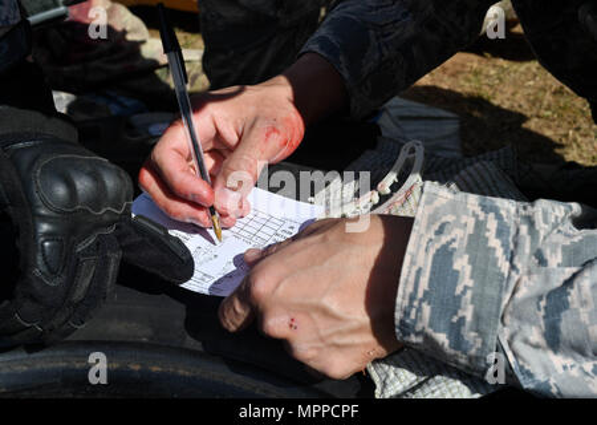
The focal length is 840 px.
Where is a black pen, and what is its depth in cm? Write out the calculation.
Position in the image: (185, 101)
Edges: (158, 3), (219, 239)
Apparent span = sqrt((219 - 158)^2 + (239 - 3)^2) = 244 px
Real span: about 14.0 cm
Depth = focal length * real span / apparent span = 840 * 14.0 / 244 = 48.2 cm
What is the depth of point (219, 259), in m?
0.456
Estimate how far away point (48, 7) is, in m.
0.473
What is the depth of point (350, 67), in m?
0.560
